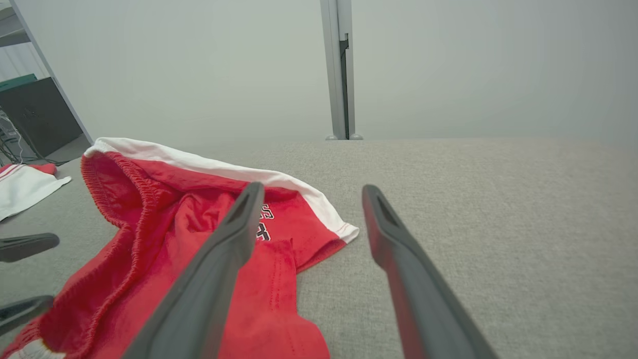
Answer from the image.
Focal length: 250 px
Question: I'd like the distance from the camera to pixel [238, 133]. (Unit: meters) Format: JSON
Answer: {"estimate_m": 0.788}

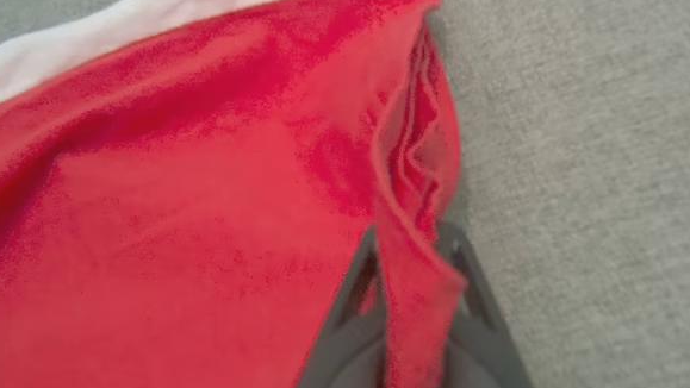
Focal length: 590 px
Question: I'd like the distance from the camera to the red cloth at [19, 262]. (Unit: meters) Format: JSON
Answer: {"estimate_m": 0.171}

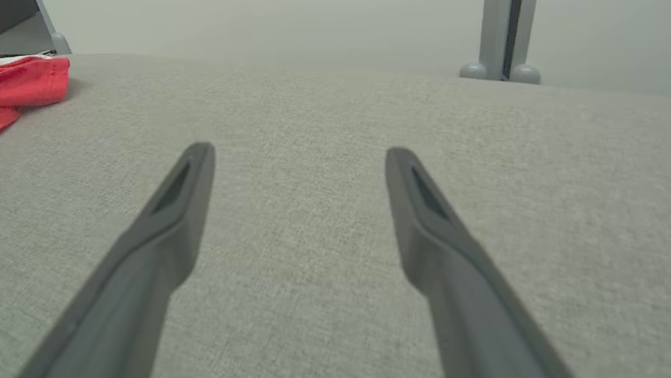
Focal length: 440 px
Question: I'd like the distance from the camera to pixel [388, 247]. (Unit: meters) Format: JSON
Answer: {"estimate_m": 0.222}

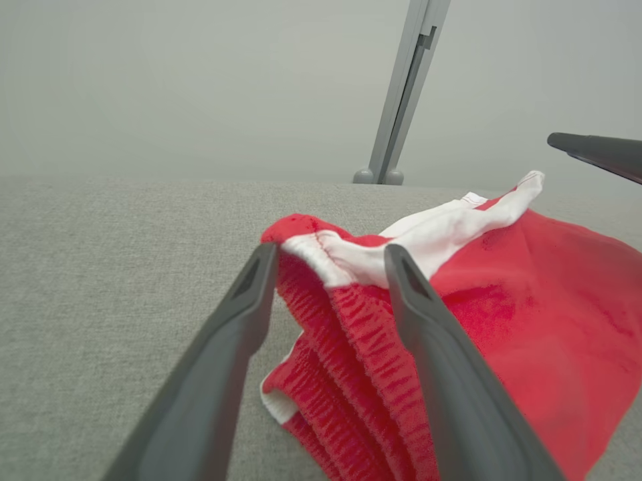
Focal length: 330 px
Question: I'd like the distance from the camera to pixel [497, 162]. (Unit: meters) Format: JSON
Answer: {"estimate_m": 0.687}

